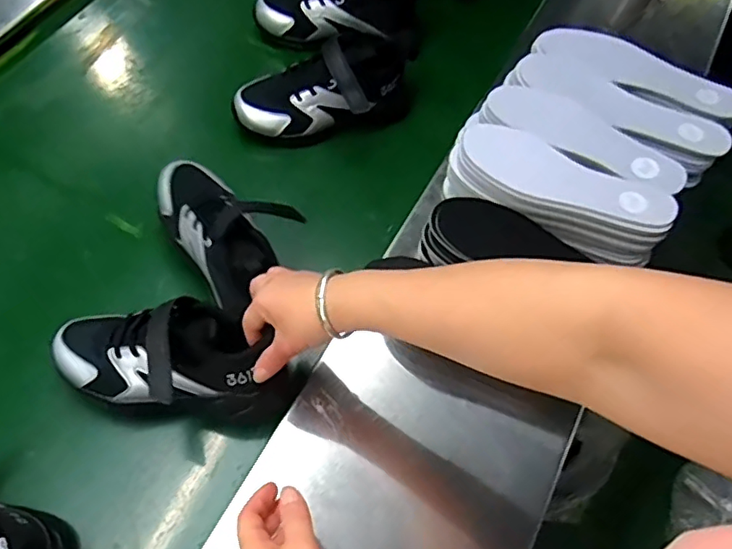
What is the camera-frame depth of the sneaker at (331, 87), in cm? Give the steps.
Edges: (232, 110), (405, 69)
Actual size parallel to the image plane ≈ 20.8 cm
Size in the image = √((405 − 232)² + (110 − 69)²) = 178 px
Focal length ≈ 570 px
Distance = focal length × actual size / size in the image = 570 × 20.8 / 178 = 66.6 cm
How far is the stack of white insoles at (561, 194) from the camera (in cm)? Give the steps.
Edges: (452, 149), (665, 238)
Actual size parallel to the image plane ≈ 23.4 cm
Size in the image = √((665 − 452)² + (238 − 149)²) = 231 px
Distance = focal length × actual size / size in the image = 570 × 23.4 / 231 = 57.7 cm
